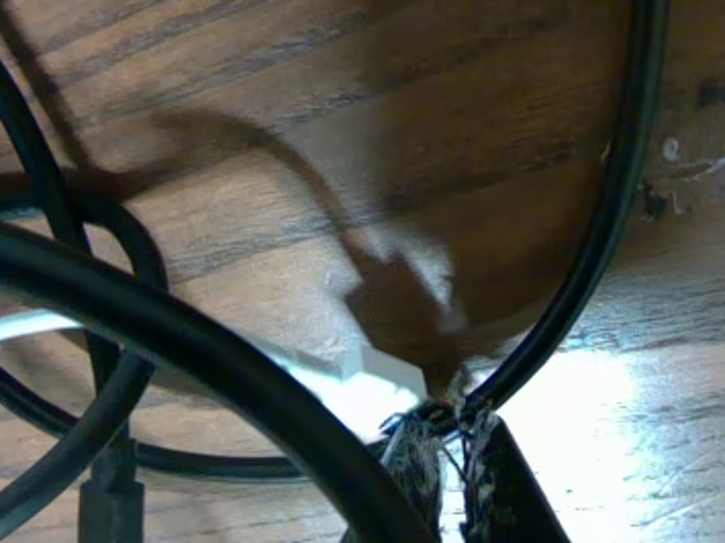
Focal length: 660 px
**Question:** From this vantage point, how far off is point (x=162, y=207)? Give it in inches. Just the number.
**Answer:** 4.5

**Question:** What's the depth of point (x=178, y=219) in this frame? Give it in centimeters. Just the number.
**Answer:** 11.5

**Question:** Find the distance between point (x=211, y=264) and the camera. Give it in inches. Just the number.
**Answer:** 4.6

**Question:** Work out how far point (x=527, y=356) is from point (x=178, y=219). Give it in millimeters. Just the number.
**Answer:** 62

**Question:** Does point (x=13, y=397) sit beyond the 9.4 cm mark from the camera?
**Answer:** Yes

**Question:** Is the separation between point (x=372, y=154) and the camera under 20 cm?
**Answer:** Yes

